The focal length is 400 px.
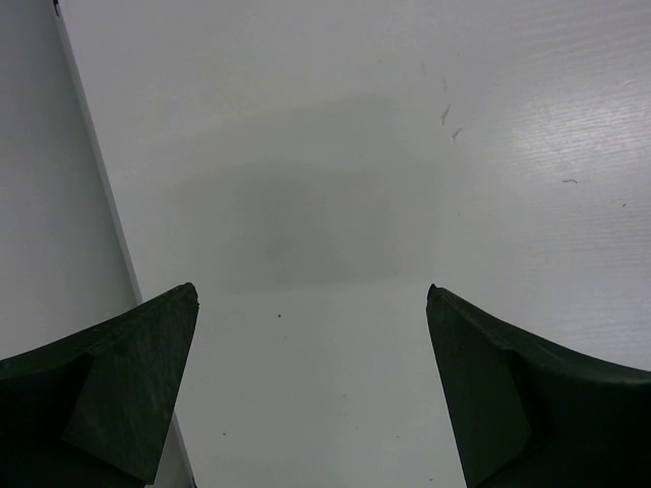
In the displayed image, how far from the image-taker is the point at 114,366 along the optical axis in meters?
0.092

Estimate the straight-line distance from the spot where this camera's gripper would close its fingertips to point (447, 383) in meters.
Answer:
0.056

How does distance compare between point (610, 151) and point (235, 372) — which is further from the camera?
point (235, 372)

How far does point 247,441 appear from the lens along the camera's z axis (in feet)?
1.506

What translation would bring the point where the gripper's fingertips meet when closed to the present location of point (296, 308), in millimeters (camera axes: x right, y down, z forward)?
(-26, 45, 246)

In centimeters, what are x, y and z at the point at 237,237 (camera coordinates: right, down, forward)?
(-9.1, -0.7, 39.5)

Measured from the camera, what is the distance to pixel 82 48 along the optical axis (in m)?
0.395

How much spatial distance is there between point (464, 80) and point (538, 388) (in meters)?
0.284

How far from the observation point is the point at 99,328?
0.099 metres

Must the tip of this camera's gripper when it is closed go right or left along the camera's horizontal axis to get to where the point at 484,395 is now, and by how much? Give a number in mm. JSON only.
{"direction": "right", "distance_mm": 44}

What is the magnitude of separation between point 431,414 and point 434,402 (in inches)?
0.56

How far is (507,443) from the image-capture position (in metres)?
0.083

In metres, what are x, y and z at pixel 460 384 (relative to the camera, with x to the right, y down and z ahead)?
(0.037, 0.040, 0.112)

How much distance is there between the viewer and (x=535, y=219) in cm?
31.1

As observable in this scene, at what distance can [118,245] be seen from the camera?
0.513 metres

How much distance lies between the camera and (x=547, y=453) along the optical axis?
0.069 m

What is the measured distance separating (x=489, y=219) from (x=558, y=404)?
0.277 meters

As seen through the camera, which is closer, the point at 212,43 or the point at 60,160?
the point at 212,43

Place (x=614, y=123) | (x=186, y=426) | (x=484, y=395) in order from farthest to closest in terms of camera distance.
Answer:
(x=186, y=426) > (x=614, y=123) > (x=484, y=395)

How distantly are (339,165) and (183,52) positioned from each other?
180 millimetres

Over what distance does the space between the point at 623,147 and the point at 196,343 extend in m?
0.432

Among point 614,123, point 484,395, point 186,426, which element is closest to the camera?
point 484,395

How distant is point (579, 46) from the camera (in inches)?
10.83

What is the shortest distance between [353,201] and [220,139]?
5.52 inches

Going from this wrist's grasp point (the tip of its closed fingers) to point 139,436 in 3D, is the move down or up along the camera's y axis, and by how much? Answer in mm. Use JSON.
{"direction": "down", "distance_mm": 32}

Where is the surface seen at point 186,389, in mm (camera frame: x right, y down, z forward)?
(-168, 171, 466)

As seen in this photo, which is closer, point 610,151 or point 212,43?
point 610,151
